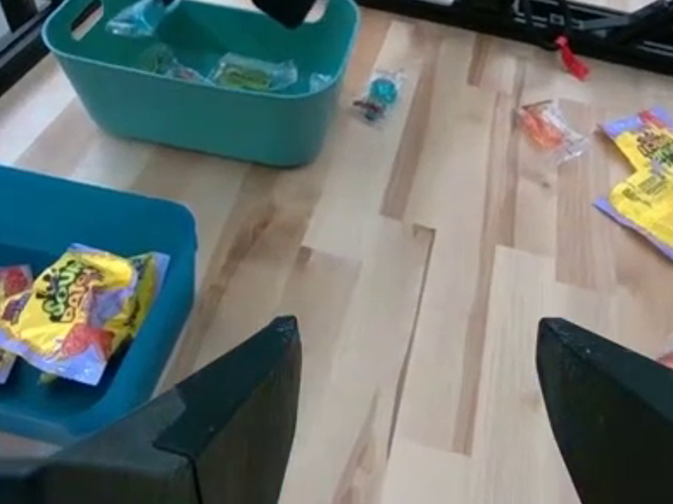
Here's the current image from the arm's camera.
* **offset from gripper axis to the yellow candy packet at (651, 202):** 21 cm to the right / 6 cm down
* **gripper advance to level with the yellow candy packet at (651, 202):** 32 cm
